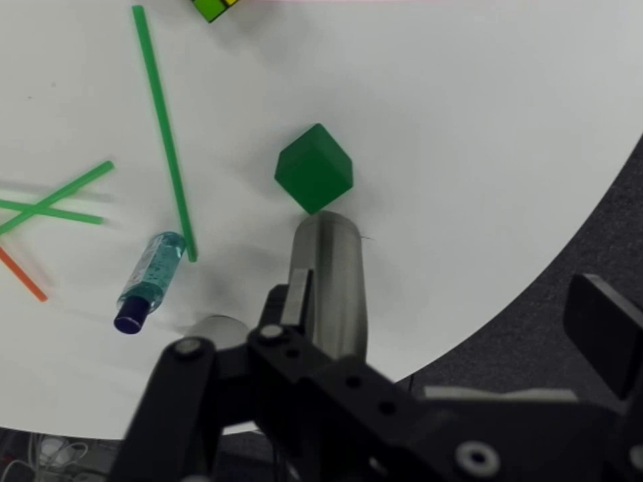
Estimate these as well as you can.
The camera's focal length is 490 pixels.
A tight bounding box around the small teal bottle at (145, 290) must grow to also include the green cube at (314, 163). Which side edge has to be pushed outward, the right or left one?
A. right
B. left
A. right
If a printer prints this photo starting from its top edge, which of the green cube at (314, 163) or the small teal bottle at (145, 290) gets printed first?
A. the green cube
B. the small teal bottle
A. the green cube
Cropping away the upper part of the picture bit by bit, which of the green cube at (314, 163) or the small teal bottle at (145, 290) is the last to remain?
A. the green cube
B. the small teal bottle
B. the small teal bottle
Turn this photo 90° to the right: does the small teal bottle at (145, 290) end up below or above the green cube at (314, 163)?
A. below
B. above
B. above
